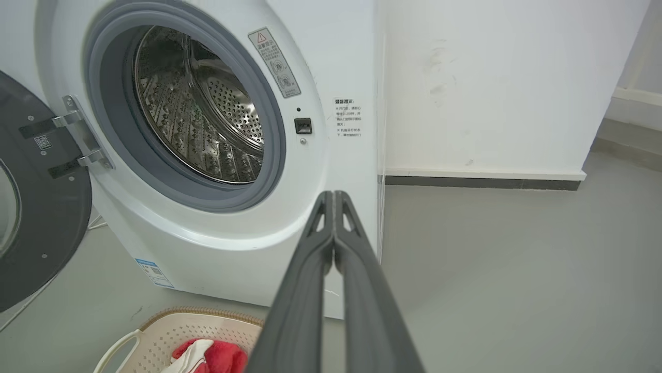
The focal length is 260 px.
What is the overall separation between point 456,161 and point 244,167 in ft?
2.454

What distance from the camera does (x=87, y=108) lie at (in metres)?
0.419

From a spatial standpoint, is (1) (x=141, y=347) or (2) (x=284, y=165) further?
(1) (x=141, y=347)

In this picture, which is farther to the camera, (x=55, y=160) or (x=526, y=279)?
(x=526, y=279)

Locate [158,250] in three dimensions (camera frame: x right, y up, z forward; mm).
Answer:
(-402, -157, 585)

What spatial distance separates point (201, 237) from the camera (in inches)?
21.02

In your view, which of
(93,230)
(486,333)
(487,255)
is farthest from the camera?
(93,230)

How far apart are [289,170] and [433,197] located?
729 millimetres

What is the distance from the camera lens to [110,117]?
1.395 feet

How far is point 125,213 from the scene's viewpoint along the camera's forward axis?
528 mm

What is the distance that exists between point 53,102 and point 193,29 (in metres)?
0.332

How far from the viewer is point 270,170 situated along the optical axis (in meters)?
0.397

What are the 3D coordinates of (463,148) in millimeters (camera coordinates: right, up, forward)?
(481, 125, 899)

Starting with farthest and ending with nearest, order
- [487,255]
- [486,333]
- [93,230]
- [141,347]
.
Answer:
[93,230], [487,255], [486,333], [141,347]

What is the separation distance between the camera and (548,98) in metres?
0.743

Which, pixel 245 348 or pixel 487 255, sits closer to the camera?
pixel 245 348

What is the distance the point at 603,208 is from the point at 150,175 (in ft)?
4.252

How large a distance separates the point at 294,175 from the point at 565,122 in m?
0.893

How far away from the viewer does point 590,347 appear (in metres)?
0.480

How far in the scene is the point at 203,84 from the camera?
0.777 meters

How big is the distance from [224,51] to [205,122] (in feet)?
1.802

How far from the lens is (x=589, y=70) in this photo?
675 mm

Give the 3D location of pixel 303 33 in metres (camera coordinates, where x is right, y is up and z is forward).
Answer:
(-0.027, 0.158, 0.265)
